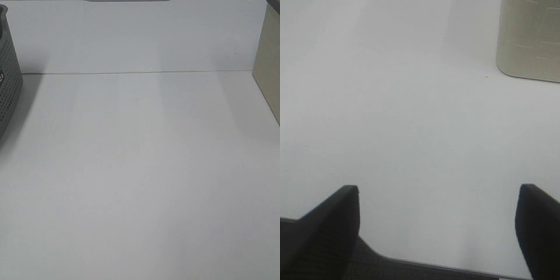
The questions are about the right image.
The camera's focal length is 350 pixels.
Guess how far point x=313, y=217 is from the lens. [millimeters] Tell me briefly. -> From the lens, point x=313, y=217 is about 93 mm away.
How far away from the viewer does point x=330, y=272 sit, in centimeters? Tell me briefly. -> From the lens, point x=330, y=272 is about 9.2 cm away.
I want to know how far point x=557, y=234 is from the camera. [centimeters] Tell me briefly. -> Measured from the camera, point x=557, y=234 is 8.8 cm away.
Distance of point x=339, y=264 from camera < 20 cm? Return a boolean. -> True
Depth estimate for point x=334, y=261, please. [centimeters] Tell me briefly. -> Point x=334, y=261 appears at a camera distance of 9.6 cm.
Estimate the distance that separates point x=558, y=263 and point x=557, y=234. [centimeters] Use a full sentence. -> Taking depth into account, point x=558, y=263 and point x=557, y=234 are 0.7 cm apart.
